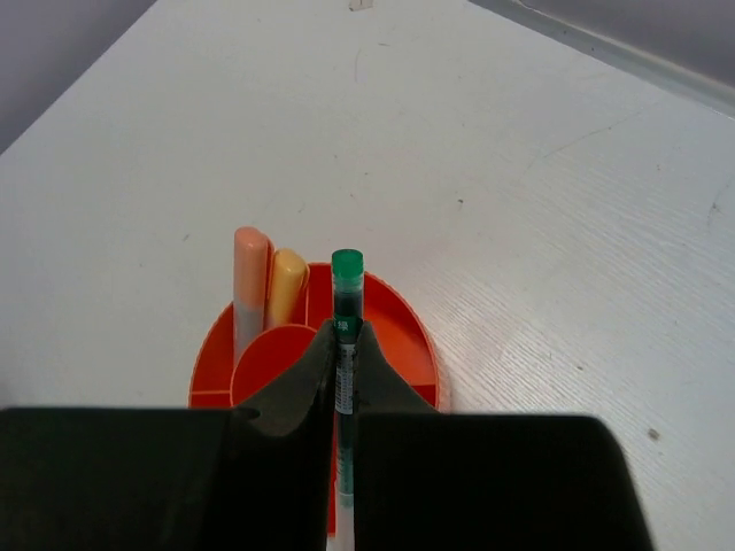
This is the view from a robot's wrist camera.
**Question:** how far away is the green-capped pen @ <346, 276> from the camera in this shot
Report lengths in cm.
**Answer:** ~13.2 cm

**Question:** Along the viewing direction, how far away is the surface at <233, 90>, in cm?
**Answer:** ~47.9 cm

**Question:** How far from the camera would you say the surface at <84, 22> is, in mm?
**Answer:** ~563 mm

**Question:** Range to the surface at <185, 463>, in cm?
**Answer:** ~3.1 cm

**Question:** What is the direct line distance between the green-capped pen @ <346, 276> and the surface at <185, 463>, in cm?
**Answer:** ~10.2 cm

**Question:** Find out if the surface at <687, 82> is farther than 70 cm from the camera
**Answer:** no

